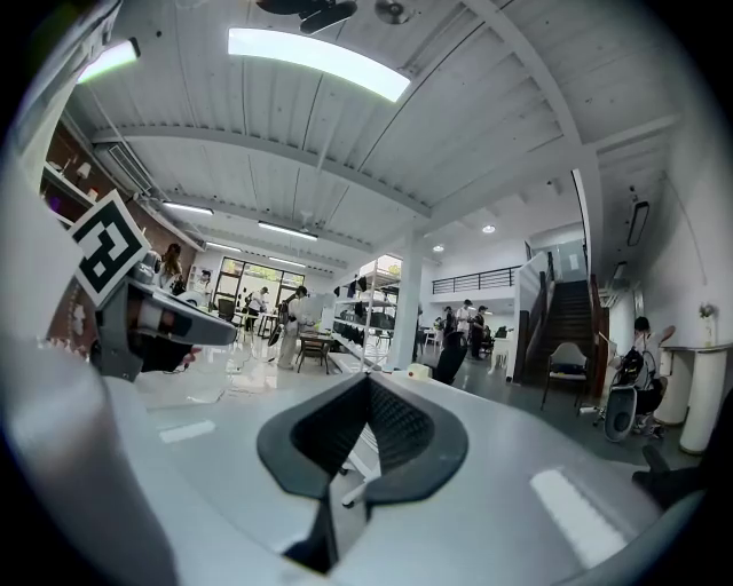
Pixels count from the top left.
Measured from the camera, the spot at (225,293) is 4.05 m away.
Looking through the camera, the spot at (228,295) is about 4.08 m away.
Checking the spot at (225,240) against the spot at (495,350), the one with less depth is the spot at (495,350).
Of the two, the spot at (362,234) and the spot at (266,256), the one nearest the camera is the spot at (362,234).
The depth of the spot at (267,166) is 1.85 m.
